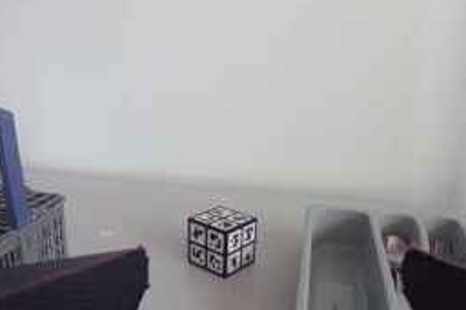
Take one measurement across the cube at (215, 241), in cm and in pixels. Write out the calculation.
Physical span: about 8.4 cm
Endpoints: (188, 241), (257, 241)
Apparent span = 257 - 188 = 69 px
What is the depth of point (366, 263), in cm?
47.8
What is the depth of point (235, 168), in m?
0.824
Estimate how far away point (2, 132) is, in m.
0.251
